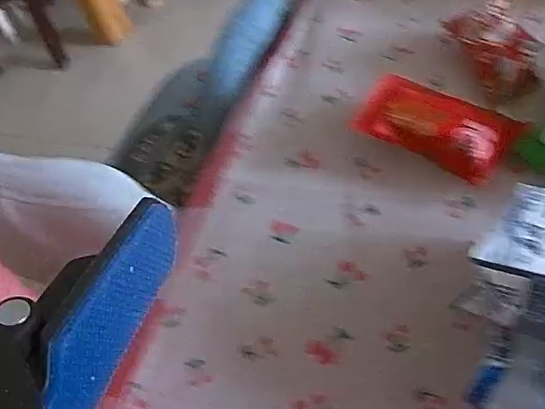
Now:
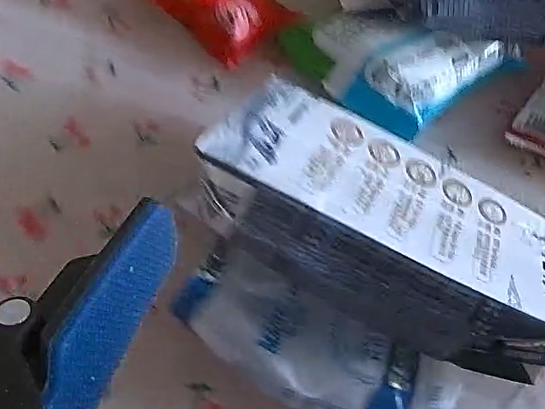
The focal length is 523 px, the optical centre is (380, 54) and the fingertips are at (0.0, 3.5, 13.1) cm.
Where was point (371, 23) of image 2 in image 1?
out of view
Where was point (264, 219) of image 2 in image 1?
[544, 304]
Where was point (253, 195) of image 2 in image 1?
[531, 286]
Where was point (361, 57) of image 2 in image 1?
out of view
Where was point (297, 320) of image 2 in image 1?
out of view
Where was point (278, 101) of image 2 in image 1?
[530, 203]
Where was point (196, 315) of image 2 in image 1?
[489, 398]
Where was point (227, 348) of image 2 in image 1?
out of view
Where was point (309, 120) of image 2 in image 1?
out of view
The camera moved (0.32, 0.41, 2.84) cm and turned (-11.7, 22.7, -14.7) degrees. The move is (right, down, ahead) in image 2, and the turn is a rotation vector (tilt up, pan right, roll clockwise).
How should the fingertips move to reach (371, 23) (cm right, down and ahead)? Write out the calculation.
In image 1: out of view, so can't triangulate
Depth ≈ 22.9 cm
Right of the camera = (x - centre x) * depth / focal length = (371 - 380) * 22.9 / 523 = -0.4 cm
Down from the camera = (y - centre y) * depth / focal length = (23 - 54) * 22.9 / 523 = -1.4 cm
From the fingertips = (right, down, depth) - fingertips = (-0.4, -1.4, 22.9) - (0.0, 3.5, 13.1) = (-0.4, -4.9, 9.8) cm
Would closing now pinch that exact spot? no
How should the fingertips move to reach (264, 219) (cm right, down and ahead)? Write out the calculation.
In image 1: (544, 304)
Lens distortion: too large to triangulate
Depth ≈ 13.6 cm
Right of the camera ≈ -3.2 cm
Down from the camera ≈ 4.5 cm
From the fingertips = (right, down, depth) - fingertips = (-3.2, 4.5, 13.6) - (0.0, 3.5, 13.1) = (-3.2, 1.0, 0.5) cm
Would closing now pinch that exact spot? maybe
